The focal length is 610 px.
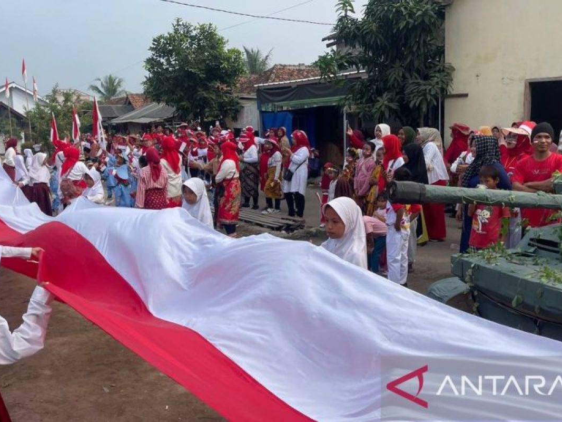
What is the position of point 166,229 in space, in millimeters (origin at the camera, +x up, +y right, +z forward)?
(-142, -897, 4742)

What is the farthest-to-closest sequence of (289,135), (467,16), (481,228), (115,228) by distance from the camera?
(289,135) > (467,16) > (481,228) > (115,228)

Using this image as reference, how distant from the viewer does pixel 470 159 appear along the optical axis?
983 cm

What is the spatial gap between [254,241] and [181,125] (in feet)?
49.2

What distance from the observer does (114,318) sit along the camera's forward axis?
3.64 m

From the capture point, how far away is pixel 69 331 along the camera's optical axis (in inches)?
256

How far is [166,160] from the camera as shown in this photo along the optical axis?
8.89 metres

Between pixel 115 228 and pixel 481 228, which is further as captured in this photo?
pixel 481 228

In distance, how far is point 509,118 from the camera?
11208 millimetres

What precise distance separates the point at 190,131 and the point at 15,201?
8.45 m

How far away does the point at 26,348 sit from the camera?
10.8 ft

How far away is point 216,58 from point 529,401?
21.3 metres

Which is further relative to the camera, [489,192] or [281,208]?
[281,208]

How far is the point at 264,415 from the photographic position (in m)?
2.75

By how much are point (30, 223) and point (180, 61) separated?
16548 mm

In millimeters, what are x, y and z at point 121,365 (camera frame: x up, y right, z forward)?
(-1429, -1471, 5601)

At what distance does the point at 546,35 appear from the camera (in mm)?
10497

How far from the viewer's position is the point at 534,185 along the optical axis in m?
6.09

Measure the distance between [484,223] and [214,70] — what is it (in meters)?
17.6

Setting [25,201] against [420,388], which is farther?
[25,201]

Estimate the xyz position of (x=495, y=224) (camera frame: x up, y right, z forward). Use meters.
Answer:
(-0.14, 2.26, 6.46)

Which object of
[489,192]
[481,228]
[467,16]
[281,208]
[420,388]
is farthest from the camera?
[281,208]

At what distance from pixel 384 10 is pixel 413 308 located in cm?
990
